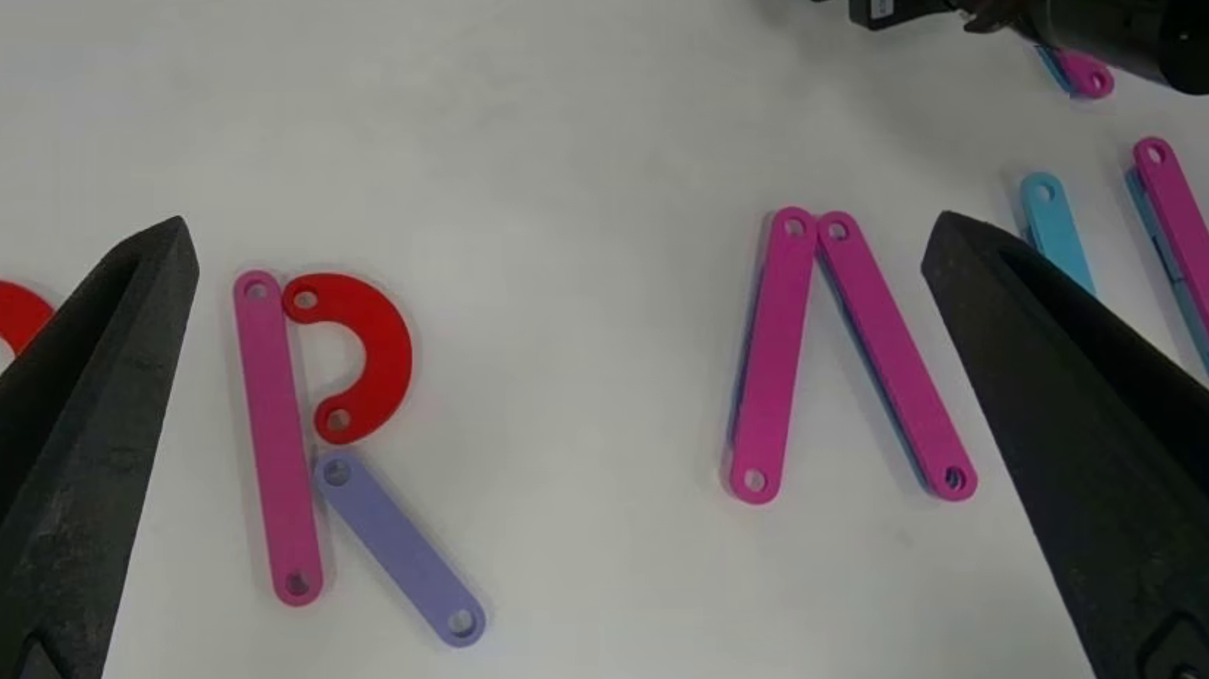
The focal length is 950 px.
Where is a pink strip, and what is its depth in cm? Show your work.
Pixel: (881, 330)
Edge pixels: (826, 214), (961, 501)
Apparent span = √((961 - 826)² + (501 - 214)²) = 317 px
Real span ≈ 13.2 cm
Depth = focal length · real span / apparent span = 950 · 13.2 / 317 = 39.6 cm
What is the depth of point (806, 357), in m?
0.405
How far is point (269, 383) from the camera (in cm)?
36.4
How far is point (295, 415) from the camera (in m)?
0.361
